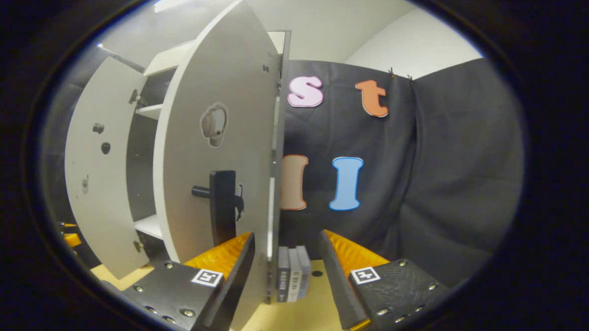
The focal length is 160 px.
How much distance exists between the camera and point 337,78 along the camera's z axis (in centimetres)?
80.3

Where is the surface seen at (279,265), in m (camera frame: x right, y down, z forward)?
(-0.043, 0.374, 0.432)

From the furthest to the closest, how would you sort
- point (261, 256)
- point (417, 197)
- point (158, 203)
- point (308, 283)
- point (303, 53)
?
1. point (303, 53)
2. point (417, 197)
3. point (308, 283)
4. point (261, 256)
5. point (158, 203)

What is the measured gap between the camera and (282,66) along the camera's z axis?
337 millimetres

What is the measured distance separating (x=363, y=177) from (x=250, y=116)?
2.491 feet

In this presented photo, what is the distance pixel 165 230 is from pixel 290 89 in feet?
2.960

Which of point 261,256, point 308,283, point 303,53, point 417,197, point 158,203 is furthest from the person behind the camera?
point 303,53

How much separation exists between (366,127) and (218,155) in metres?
0.843

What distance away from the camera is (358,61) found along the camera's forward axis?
1528 mm

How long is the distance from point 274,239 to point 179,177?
31.0 centimetres

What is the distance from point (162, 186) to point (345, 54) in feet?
8.610

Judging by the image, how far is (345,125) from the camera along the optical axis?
2.675 ft

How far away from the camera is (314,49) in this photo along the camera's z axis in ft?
5.554

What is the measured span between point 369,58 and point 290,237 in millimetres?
2143

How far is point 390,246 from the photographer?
81.3 centimetres

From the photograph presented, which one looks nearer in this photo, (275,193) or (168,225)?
(168,225)

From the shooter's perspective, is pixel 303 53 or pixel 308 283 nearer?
pixel 308 283

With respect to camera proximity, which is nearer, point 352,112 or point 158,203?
point 158,203

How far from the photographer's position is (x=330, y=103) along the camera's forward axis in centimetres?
81.1

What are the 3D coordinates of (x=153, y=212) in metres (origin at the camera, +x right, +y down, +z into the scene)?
(-0.584, 0.223, 0.441)

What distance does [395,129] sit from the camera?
79.9cm

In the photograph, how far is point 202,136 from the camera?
0.437 ft

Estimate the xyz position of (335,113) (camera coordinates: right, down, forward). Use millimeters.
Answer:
(227, -318, 813)
